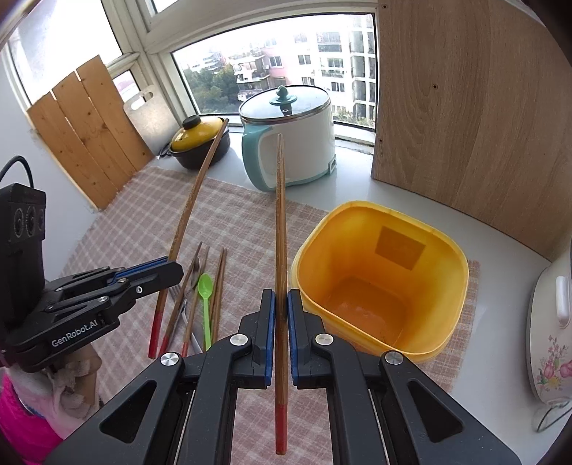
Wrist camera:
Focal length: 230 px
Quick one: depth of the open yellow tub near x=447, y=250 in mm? 166
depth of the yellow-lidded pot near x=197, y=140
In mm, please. 467
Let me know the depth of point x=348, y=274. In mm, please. 298
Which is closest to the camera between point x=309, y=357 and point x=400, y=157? point x=309, y=357
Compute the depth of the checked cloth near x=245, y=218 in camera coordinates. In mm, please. 404
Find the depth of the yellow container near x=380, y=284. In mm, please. 279
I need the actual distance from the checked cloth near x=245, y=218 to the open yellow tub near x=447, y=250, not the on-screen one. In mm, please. 327
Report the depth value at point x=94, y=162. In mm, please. 470
